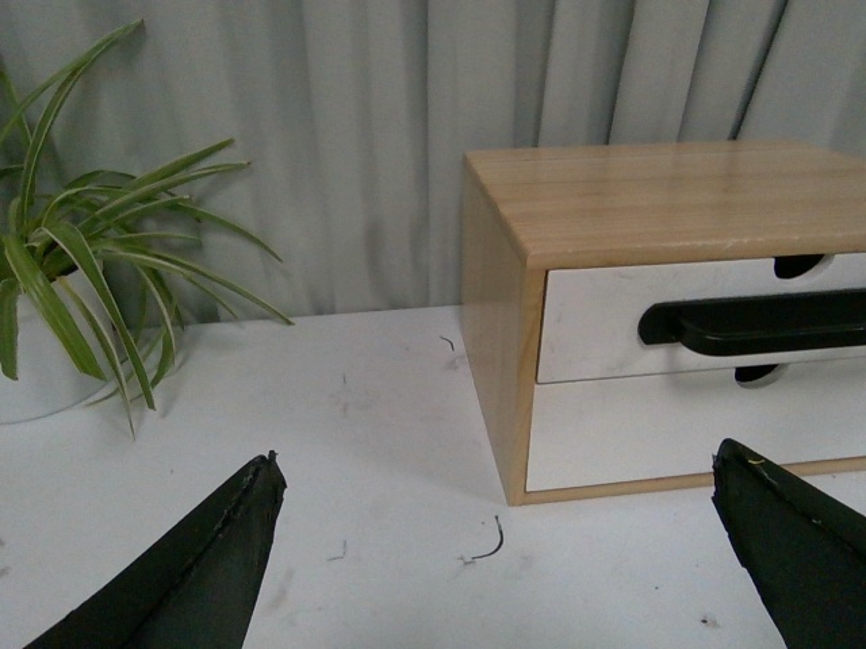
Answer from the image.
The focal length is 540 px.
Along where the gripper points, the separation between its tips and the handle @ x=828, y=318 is 19.7 centimetres.
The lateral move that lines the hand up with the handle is 22.3 centimetres to the right.
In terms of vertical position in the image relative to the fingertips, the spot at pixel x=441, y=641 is further down.
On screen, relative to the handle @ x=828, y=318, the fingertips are lower.
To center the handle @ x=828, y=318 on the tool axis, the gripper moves 22.3 centimetres to the right and 8.0 centimetres down.
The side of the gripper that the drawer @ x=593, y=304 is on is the right.
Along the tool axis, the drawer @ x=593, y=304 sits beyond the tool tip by 20.5 centimetres.
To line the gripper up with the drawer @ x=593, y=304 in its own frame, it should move 8.6 centimetres to the right and 7.5 centimetres down.
